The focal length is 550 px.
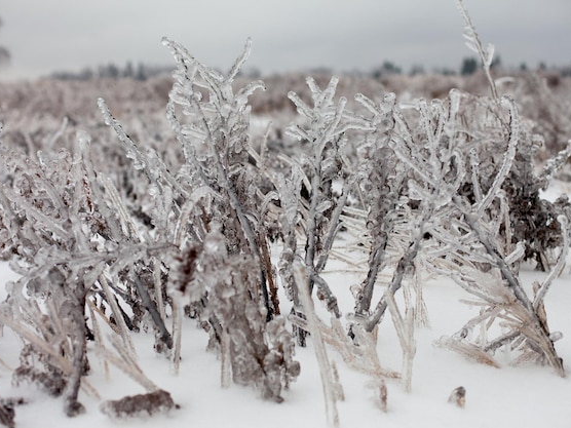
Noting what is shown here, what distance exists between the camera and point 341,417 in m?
0.86

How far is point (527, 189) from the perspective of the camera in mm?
1792

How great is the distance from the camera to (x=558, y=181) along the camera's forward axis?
381cm

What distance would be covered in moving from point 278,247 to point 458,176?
46.1 inches

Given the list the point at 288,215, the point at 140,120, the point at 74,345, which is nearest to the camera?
the point at 74,345

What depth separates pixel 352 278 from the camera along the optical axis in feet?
5.23

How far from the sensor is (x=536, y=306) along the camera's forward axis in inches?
40.4

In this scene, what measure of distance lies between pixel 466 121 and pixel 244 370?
1.69 m

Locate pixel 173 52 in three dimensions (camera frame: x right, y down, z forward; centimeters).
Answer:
(-22, -31, 106)

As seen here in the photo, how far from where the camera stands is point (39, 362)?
1.00 meters

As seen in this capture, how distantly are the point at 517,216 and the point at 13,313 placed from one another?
1.49 metres

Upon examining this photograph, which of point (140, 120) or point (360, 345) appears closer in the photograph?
point (360, 345)

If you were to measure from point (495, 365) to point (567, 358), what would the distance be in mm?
158

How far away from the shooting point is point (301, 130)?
1.10 metres

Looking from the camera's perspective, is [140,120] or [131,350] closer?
[131,350]

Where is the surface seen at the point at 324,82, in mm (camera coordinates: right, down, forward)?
(1069, -3658, 15356)

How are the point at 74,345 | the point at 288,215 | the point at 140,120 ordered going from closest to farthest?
the point at 74,345
the point at 288,215
the point at 140,120

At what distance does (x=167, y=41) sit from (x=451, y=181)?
103cm

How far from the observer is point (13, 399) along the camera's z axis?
2.88ft

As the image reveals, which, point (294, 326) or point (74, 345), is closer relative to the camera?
point (74, 345)

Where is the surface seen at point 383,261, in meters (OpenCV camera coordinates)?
(0.20, 0.10, 1.13)

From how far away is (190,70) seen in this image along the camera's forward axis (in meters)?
1.04

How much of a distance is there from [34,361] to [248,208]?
1.63 feet
